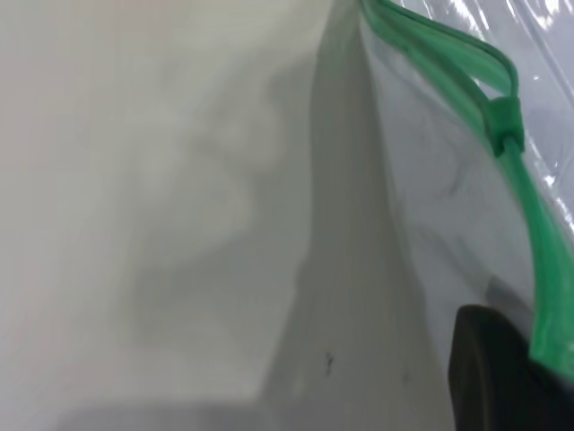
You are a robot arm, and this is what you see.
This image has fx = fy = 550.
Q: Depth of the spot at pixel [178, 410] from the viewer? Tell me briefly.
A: Estimated at 19.2 cm.
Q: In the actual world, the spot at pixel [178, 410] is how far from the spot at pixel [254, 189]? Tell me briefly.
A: Straight line: 9.0 cm.
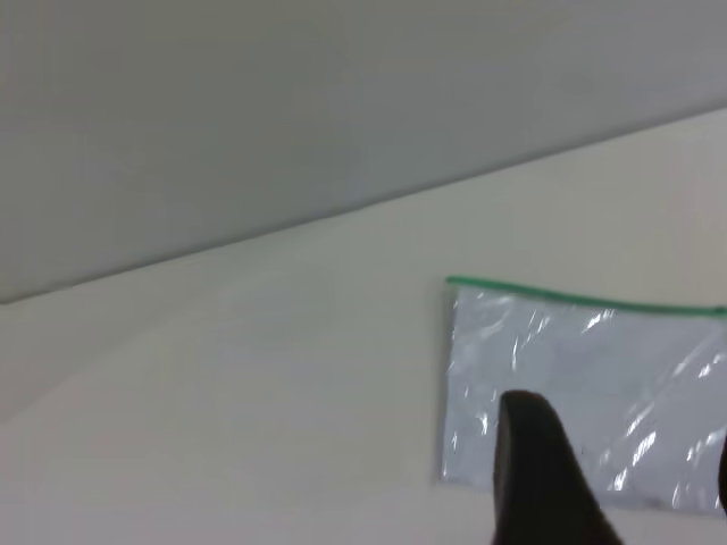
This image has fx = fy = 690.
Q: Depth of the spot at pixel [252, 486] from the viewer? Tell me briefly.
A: Estimated at 69.2 cm.
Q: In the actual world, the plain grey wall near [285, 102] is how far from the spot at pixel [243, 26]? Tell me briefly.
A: Straight line: 10.4 cm.
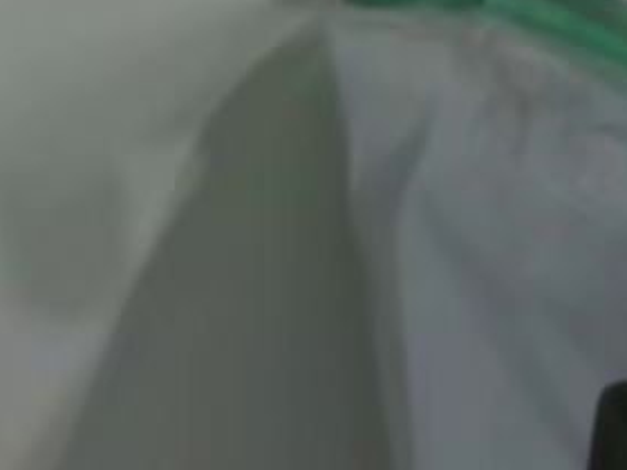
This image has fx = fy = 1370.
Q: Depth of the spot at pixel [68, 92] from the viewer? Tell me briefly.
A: Estimated at 33.0 cm.
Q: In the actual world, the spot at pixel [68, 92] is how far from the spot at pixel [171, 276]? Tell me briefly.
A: Straight line: 5.5 cm.
